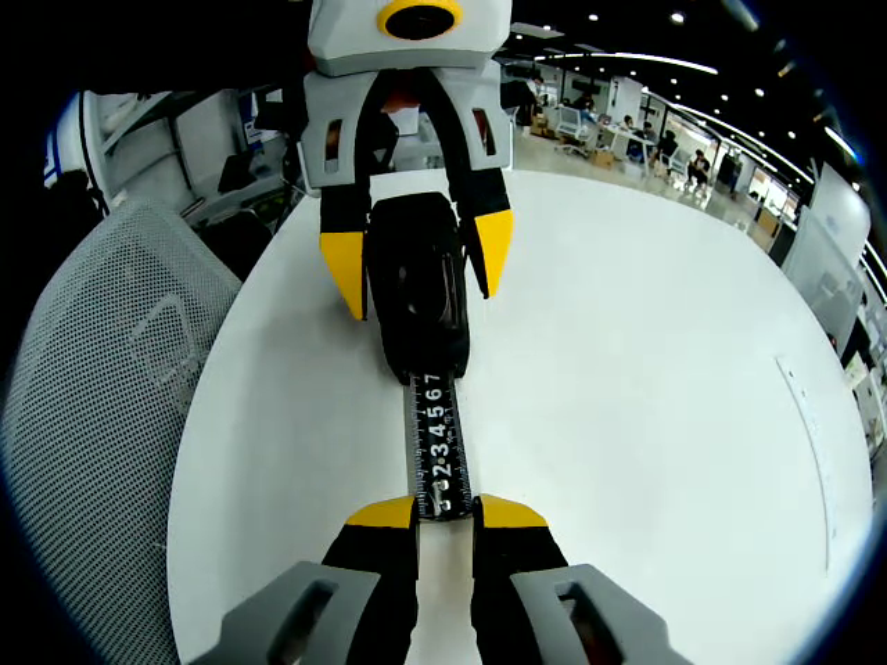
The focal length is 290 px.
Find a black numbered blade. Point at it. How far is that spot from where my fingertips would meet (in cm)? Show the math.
Where the fingertips would meet: pixel (455, 486), depth ≈ 12.5 cm
Black numbered blade: pixel (441, 470), depth ≈ 12.5 cm
Ahead = object depth − fingertip depth = 12.5 − 12.5 = 0.0 cm
Right of the fingertips ≈ -0.6 cm
Down from the fingertips ≈ -0.9 cm
Distance = √(ahead² + right² + down²) = √(0.0² + (-0.6)² + (-0.9)²) = 1.1 cm
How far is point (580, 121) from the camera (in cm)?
299.9
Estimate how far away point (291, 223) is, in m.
0.32
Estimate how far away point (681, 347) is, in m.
0.19
